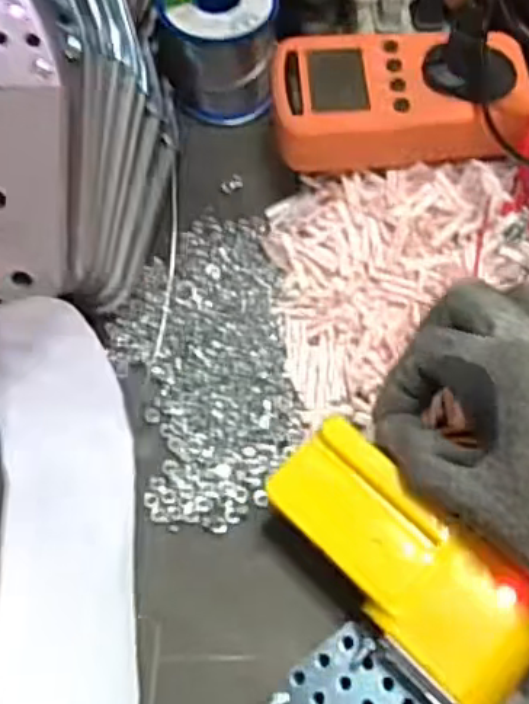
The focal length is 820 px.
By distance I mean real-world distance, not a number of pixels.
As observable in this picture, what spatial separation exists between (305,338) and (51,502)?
13.2 centimetres

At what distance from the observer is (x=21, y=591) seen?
34.8cm

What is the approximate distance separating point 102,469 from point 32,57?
170 millimetres

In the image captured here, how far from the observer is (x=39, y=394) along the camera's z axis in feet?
1.197

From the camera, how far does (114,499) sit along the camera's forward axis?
0.350m

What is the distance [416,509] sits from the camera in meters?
0.308

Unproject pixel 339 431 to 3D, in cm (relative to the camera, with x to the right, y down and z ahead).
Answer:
(3.0, 3.1, 32.5)

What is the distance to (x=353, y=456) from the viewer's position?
0.320 meters

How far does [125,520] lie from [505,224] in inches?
8.96

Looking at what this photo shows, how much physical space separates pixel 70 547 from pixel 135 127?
19.2 cm

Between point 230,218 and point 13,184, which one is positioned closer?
point 13,184

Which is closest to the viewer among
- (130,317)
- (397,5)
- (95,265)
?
(95,265)

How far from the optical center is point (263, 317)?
39.8 centimetres

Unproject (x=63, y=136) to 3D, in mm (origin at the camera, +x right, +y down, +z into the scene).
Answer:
(-70, -76, 288)

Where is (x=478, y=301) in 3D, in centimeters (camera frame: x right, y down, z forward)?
(8.0, -1.9, 30.1)

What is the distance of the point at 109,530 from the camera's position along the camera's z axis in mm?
345

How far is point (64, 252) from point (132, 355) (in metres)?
0.091

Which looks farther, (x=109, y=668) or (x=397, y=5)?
(x=397, y=5)

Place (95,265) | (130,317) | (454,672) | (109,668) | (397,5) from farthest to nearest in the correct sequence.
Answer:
(397,5) → (130,317) → (95,265) → (109,668) → (454,672)

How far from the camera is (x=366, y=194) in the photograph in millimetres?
410

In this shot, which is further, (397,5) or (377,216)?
(397,5)

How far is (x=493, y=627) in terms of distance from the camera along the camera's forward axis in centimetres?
29.3

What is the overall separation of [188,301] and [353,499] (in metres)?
0.140
